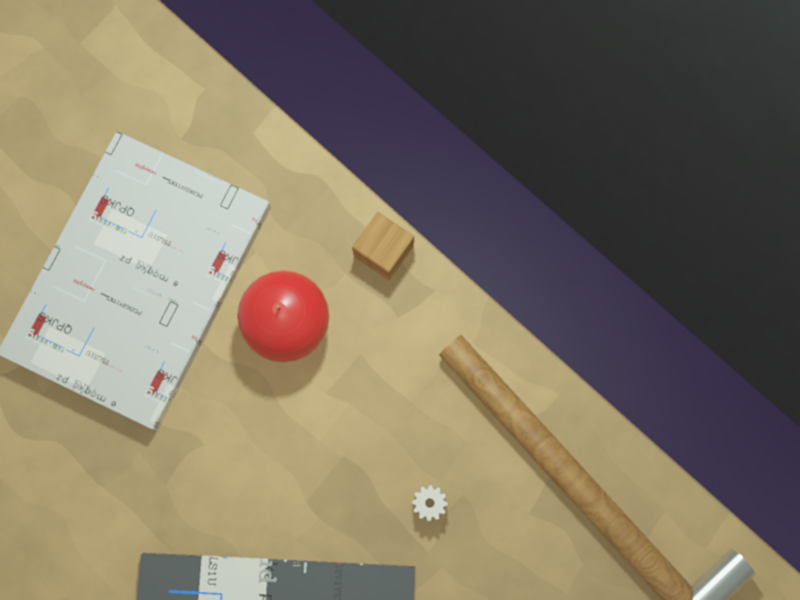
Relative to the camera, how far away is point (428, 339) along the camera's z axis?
1.007 metres

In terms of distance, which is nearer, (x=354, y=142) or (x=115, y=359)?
(x=115, y=359)

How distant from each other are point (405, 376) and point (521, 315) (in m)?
0.975

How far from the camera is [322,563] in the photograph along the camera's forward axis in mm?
965

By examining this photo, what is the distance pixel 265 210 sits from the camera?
1.012m

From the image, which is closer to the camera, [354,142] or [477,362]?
[477,362]

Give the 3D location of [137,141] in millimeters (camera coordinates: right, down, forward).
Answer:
(-217, -131, 1019)

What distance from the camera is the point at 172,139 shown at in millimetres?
1040

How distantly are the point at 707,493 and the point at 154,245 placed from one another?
19.17 inches

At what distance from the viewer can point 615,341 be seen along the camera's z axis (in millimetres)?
1950

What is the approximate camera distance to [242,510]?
3.223 ft

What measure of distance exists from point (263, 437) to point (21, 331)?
21.2 cm

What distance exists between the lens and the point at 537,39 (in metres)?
1.480

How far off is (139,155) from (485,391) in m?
0.343

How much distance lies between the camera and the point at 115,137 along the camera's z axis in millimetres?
1020

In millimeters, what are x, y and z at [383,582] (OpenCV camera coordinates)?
(-13, 220, 962)
